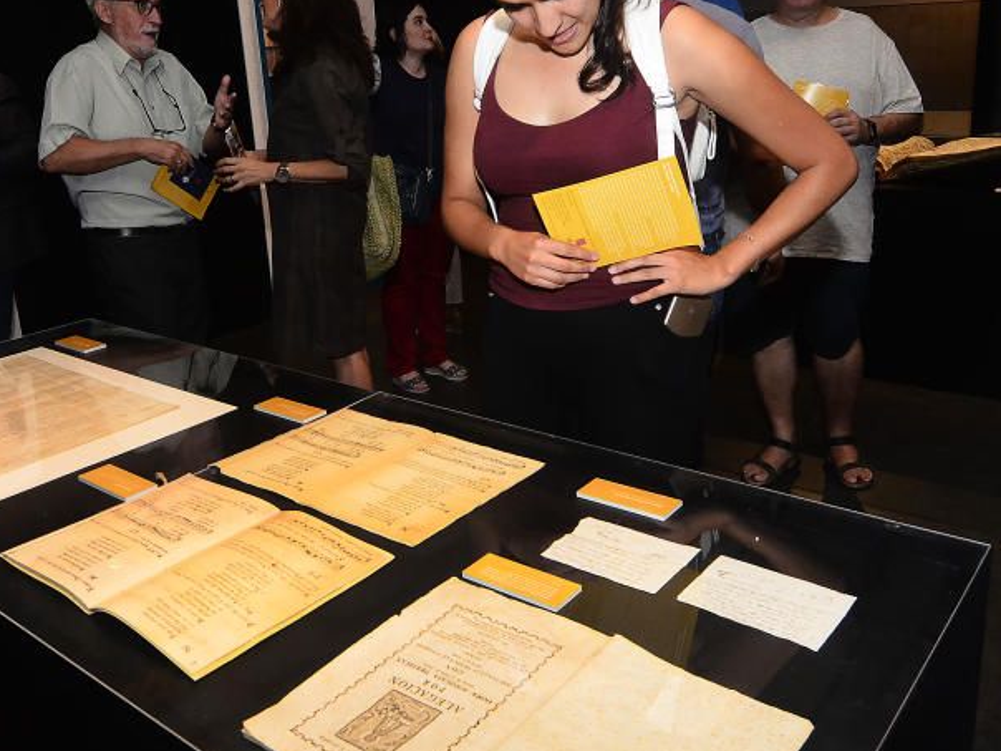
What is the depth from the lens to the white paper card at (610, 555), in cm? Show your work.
Edge pixels: (541, 554), (698, 549)
Actual size across the line of sight ≈ 17.7 cm
Size in pixels = sqrt((698 - 541)^2 + (554 - 549)^2) = 157 px
Focal length ≈ 970 px
Distance = focal length * actual size / size in pixels = 970 * 17.7 / 157 = 109.4 cm
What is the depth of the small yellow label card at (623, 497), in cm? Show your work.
Edge pixels: (582, 486), (677, 512)
Actual size across the line of sight ≈ 12.2 cm
Size in pixels = sqrt((677 - 582)^2 + (512 - 486)^2) = 98 px
Distance = focal length * actual size / size in pixels = 970 * 12.2 / 98 = 120.8 cm
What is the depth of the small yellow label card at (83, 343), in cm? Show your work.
Edge pixels: (59, 338), (101, 350)
Actual size across the line of sight ≈ 9.1 cm
Size in pixels = sqrt((101 - 59)^2 + (350 - 338)^2) = 44 px
Distance = focal length * actual size / size in pixels = 970 * 9.1 / 44 = 200.6 cm
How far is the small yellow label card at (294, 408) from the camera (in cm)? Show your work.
Edge pixels: (253, 407), (326, 412)
Actual size across the line of sight ≈ 11.8 cm
Size in pixels = sqrt((326 - 253)^2 + (412 - 407)^2) = 73 px
Distance = focal length * actual size / size in pixels = 970 * 11.8 / 73 = 156.8 cm
